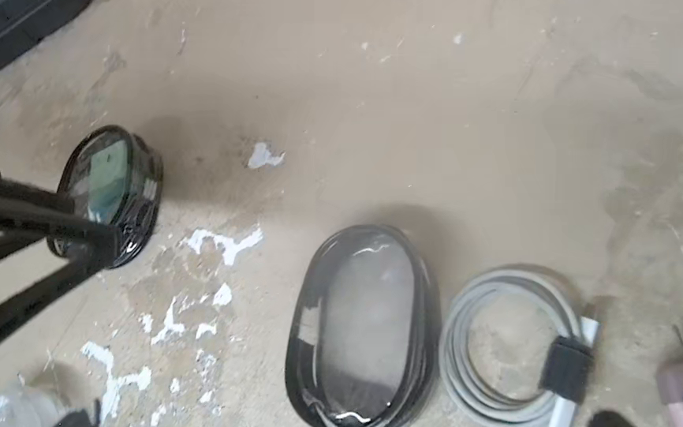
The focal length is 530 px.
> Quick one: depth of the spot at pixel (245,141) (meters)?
It's 0.411 m away.
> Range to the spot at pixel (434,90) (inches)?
Around 14.1 in.
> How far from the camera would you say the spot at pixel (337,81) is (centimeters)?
Approximately 39.5 cm.
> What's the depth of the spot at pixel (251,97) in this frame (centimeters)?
Approximately 42.3 cm.
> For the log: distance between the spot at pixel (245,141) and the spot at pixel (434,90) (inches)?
They're about 5.9 in apart.
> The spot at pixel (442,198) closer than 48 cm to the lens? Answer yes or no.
yes
